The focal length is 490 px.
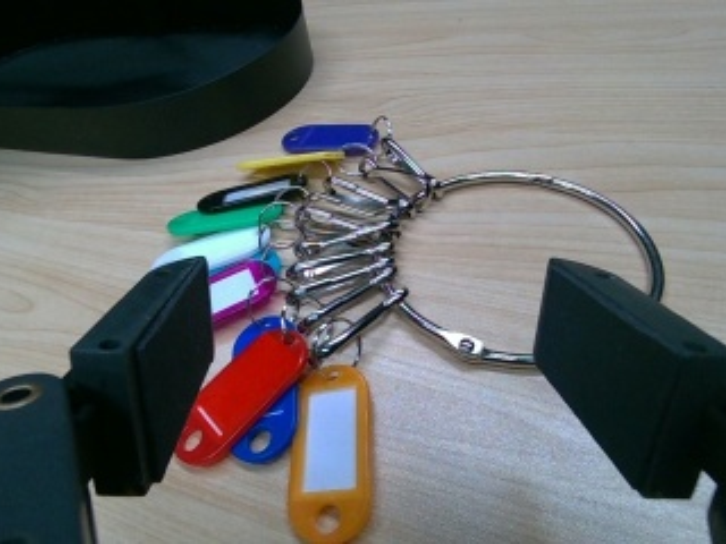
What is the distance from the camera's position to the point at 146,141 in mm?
236

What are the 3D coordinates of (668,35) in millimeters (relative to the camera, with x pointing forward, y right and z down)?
(255, 152, -119)

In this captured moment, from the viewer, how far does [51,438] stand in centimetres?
5.6

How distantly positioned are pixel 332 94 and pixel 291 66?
0.083 ft

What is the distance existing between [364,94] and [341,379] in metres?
0.168

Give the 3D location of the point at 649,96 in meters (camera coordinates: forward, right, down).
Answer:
(0.221, 0.125, -0.077)

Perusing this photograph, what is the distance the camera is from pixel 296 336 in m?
0.147

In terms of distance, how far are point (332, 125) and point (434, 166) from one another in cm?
5.6

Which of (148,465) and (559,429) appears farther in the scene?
(559,429)

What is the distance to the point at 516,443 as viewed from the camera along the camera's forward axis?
5.04 inches

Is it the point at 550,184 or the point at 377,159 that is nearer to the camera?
the point at 550,184

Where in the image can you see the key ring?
(536, 266)

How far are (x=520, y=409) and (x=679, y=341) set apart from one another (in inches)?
2.75

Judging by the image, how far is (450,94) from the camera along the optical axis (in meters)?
0.245

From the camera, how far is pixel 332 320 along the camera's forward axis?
0.143 metres

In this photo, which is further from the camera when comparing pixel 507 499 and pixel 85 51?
pixel 85 51

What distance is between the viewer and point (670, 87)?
0.224m

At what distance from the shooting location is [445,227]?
18.3 centimetres
